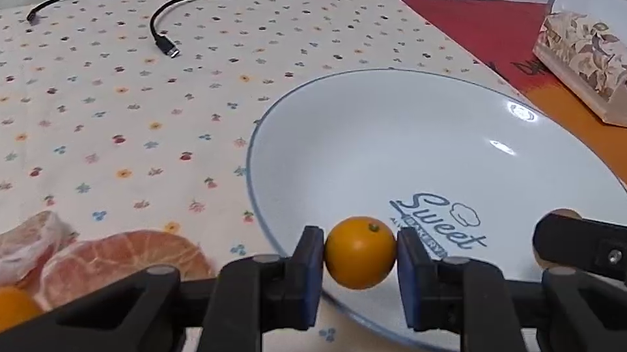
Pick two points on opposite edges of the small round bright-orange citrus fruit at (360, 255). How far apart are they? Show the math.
Real size ≈ 2.3 cm
Endpoints: (360, 216), (360, 290)
Apparent size = 290 − 216 = 74 px
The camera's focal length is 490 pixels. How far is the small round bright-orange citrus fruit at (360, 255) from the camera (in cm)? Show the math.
Depth = focal length × real size ÷ apparent size = 490 × 2.3 ÷ 74 = 15.2 cm
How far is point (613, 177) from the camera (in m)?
0.257
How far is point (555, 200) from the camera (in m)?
0.268
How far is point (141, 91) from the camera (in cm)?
30.4
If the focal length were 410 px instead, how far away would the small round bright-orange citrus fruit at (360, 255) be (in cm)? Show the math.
Depth = focal length × real size ÷ apparent size = 410 × 2.3 ÷ 74 = 12.7 cm
